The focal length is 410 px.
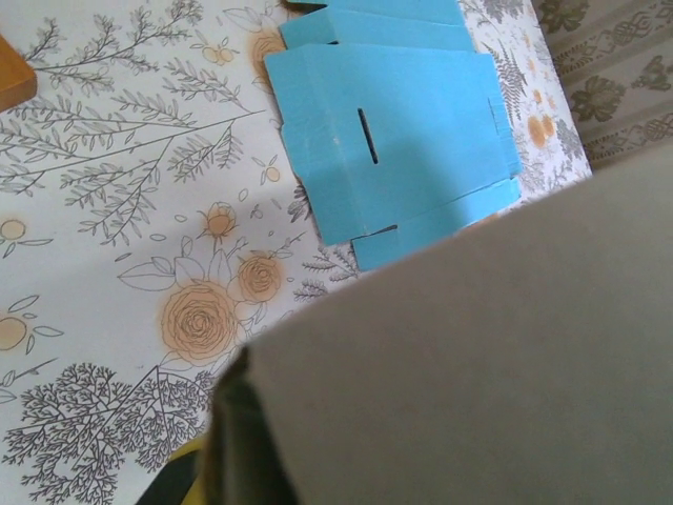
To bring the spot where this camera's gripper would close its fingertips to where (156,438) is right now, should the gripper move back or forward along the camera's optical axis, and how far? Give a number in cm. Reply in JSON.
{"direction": "forward", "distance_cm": 9.5}

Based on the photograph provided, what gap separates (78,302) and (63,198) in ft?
0.154

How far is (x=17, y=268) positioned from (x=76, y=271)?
0.021 m

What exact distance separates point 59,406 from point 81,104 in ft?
0.446

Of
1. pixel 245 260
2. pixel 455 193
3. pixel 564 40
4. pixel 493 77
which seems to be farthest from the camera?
pixel 564 40

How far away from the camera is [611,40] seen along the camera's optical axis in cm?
56.6

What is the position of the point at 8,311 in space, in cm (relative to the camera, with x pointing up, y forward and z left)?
(-2.4, 16.3, 13.3)

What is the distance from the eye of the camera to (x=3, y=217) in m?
0.167

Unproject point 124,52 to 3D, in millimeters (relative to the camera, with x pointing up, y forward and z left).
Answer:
(103, 209, 111)

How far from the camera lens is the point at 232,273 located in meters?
0.226

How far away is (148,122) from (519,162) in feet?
1.221

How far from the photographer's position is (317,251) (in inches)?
10.39

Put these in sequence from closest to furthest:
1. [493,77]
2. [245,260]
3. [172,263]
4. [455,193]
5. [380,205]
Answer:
[172,263] → [245,260] → [380,205] → [455,193] → [493,77]

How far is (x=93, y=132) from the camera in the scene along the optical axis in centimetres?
19.3

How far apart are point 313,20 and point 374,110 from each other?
2.81 inches

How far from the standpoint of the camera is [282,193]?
0.835 ft

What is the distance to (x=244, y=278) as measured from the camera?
0.230 meters

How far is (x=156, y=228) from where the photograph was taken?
0.204m

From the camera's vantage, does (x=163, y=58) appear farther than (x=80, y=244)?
Yes

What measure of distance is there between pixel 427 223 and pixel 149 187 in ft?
0.634

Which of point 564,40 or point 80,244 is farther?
point 564,40

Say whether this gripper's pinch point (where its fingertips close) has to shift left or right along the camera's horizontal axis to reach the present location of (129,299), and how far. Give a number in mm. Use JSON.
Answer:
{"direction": "left", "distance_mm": 101}

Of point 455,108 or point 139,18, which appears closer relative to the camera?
point 139,18

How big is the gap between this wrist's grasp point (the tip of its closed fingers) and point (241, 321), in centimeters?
14.2

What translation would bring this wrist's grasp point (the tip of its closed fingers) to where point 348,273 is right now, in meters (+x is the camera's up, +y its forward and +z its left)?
(0.021, 0.183, -0.004)

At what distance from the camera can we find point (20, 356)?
0.163 metres

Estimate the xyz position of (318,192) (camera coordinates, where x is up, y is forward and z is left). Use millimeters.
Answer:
(39, 264, 14)
